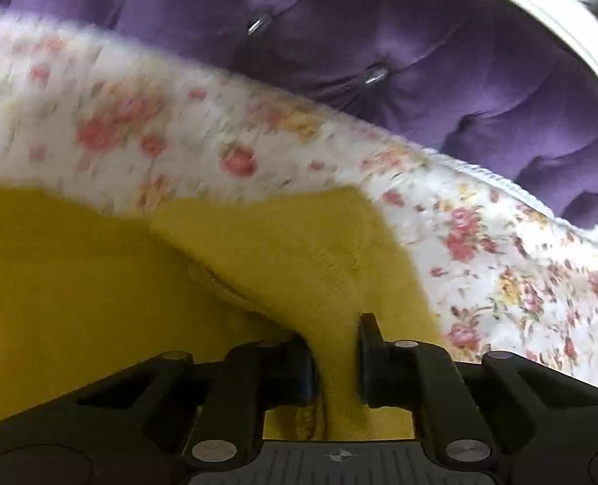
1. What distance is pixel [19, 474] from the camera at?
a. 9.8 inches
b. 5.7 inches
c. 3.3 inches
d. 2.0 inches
d.
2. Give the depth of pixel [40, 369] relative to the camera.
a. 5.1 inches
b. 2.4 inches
a.
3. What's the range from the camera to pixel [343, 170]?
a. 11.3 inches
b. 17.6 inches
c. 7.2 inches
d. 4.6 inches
a.
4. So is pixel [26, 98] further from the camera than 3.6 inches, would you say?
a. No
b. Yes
b.
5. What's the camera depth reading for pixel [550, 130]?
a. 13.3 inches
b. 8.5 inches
a.
